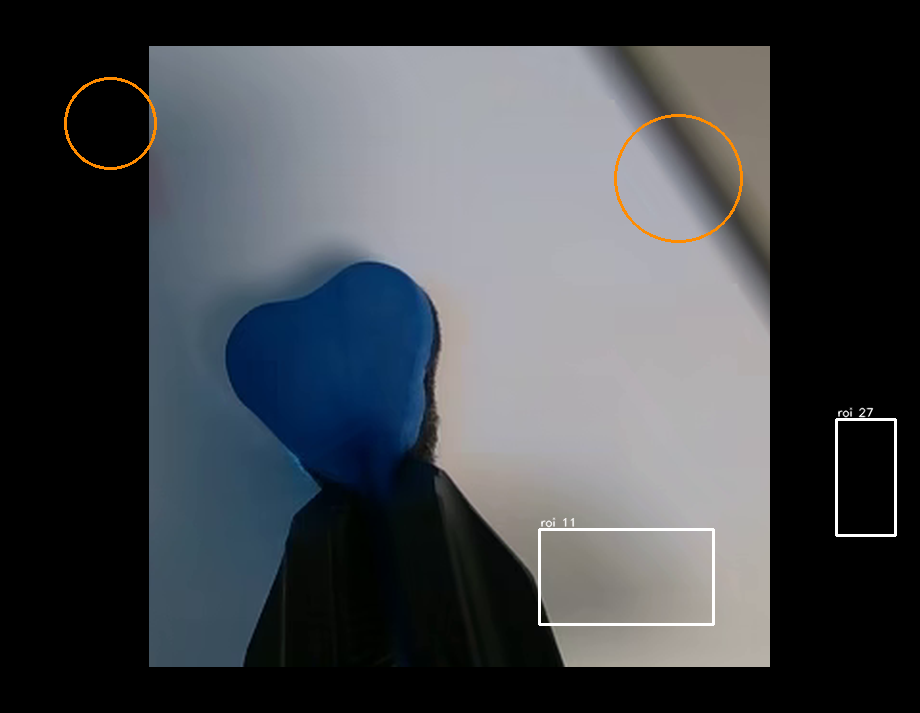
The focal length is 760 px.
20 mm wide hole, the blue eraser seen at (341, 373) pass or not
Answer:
Nope.
